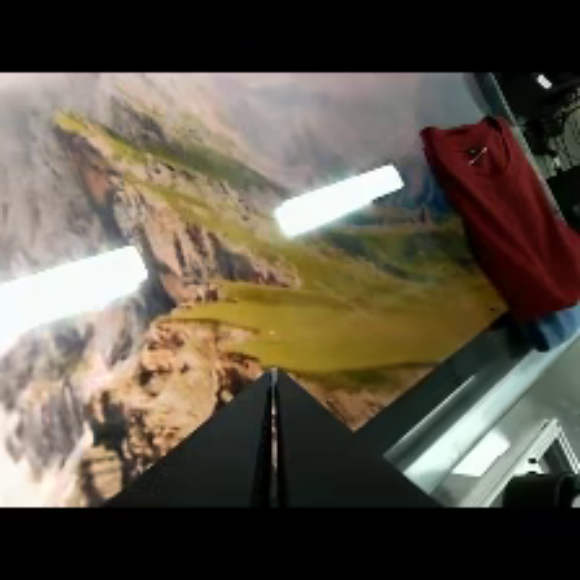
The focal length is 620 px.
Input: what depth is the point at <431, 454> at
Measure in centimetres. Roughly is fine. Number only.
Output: 76
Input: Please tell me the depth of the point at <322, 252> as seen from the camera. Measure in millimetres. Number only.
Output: 775
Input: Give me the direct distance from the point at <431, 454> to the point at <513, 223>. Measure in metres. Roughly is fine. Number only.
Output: 0.42
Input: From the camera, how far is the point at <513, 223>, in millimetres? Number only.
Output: 971
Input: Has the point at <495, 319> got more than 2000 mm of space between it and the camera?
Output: no
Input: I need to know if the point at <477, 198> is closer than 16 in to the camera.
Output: no
